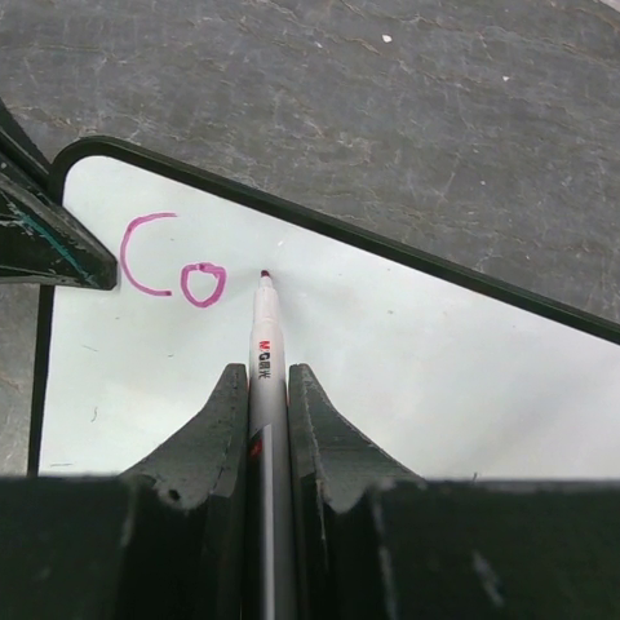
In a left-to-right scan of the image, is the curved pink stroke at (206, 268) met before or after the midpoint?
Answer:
before
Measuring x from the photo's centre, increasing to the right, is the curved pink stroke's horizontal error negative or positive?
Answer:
negative
